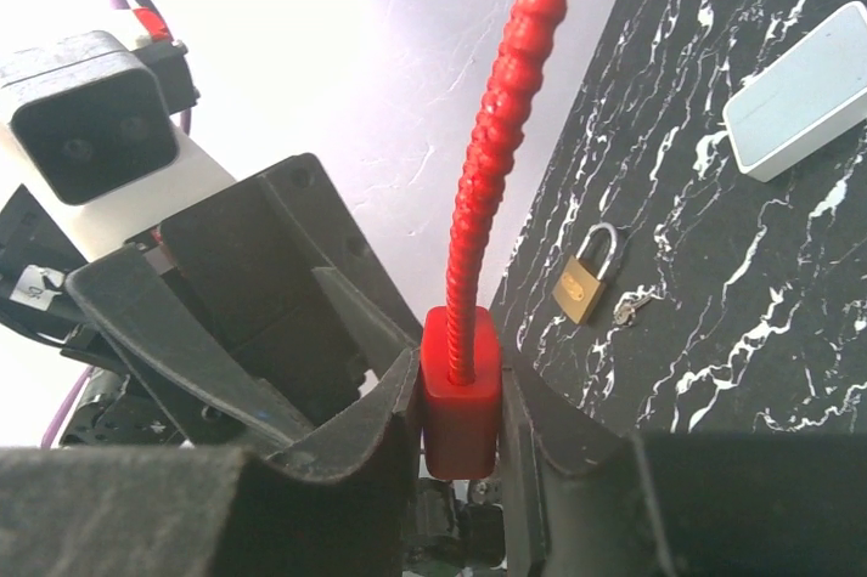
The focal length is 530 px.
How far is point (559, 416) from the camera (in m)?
0.092
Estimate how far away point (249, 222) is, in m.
0.190
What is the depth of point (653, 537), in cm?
3.6
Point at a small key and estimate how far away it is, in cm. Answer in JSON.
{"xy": [629, 306], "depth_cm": 48.5}
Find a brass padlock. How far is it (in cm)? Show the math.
Pixel: (581, 284)
Endpoints: (566, 313), (612, 226)
Size in pixels = √((612 - 566)² + (313 - 226)²) = 98 px
True size ≈ 10.0 cm
Depth = focal length · true size / size in pixels = 530 · 10.0 / 98 = 54.1 cm
